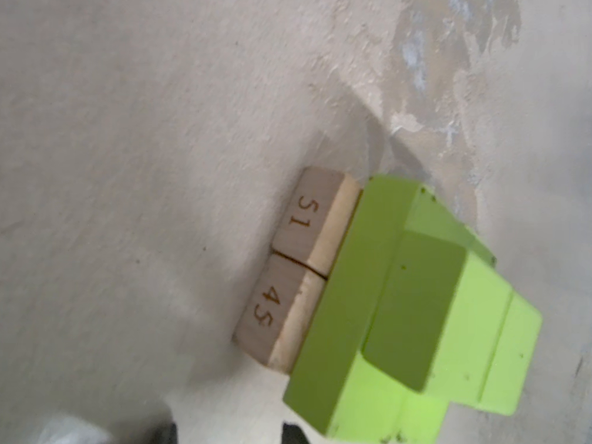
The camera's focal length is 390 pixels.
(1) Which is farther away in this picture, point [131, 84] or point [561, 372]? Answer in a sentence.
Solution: Point [561, 372] is further away.
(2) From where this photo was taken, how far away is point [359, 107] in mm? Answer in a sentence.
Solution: Its depth is about 127 mm.
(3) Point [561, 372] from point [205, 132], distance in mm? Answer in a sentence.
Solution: It comes to 399 mm.
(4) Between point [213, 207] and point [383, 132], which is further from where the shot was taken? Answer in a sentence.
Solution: The more distant is point [383, 132].
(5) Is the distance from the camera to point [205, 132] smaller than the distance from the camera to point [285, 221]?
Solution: yes
